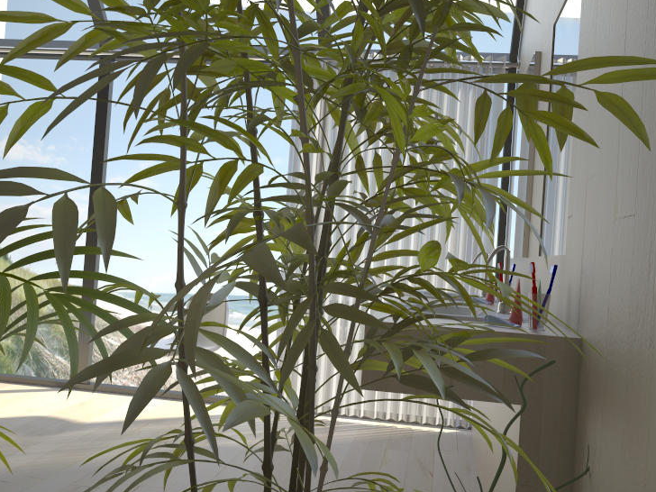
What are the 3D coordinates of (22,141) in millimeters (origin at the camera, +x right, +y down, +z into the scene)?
(-5383, -1847, 13921)

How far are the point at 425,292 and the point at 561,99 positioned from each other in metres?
3.21

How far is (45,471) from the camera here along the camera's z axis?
10.3 feet

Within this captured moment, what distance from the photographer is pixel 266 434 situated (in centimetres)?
97

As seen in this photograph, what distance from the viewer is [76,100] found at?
2.16 ft

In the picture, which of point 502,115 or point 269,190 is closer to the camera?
point 502,115

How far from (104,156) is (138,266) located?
10.2 metres

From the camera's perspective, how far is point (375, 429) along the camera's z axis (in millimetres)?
4376

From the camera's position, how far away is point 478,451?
3.56 metres

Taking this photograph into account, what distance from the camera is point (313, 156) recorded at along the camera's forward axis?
458 cm

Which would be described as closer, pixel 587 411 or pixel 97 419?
pixel 587 411

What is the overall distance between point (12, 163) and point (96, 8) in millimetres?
10031

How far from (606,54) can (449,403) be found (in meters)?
2.90

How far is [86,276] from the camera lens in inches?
38.4

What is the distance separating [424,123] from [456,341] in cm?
43

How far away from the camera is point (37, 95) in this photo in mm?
14033

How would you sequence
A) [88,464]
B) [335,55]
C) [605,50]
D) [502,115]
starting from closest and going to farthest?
1. [502,115]
2. [335,55]
3. [605,50]
4. [88,464]

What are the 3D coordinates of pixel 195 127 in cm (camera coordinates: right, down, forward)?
(-14, -13, 85)

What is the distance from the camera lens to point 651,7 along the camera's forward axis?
1.48m

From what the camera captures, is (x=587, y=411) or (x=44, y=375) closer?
(x=587, y=411)

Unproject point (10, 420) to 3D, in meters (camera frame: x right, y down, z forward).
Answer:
(-1.58, 0.87, 3.95)

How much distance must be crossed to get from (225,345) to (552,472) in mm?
1407

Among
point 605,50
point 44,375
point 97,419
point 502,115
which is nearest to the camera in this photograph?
point 502,115
